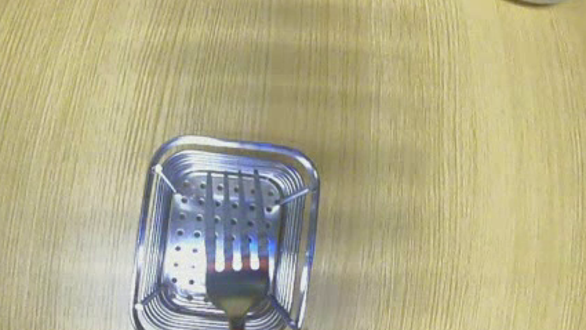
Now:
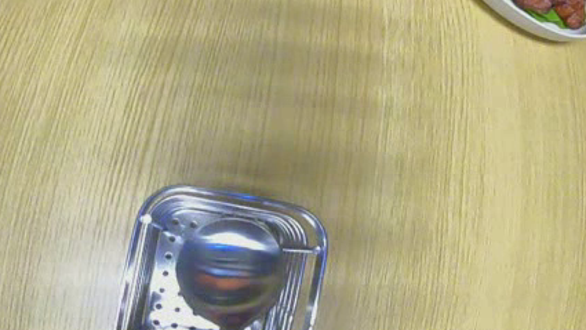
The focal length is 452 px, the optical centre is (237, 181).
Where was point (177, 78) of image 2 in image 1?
[181, 57]
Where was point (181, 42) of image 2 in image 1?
[183, 25]
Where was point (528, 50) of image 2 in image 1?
[511, 13]
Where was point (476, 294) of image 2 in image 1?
[479, 246]
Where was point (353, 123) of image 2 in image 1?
[347, 88]
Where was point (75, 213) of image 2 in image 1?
[95, 185]
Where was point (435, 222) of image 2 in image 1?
[432, 178]
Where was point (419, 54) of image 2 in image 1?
[406, 23]
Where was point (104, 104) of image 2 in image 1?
[116, 85]
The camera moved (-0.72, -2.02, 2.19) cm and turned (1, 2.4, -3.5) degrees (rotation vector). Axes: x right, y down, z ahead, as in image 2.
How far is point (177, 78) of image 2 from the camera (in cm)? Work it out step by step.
Match in image 1: (181, 57)
Lens distortion: too large to triangulate
Estimated depth ≈ 28.1 cm
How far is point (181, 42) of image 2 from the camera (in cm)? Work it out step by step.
Match in image 1: (183, 25)
Lens distortion: too large to triangulate
Estimated depth ≈ 28.6 cm
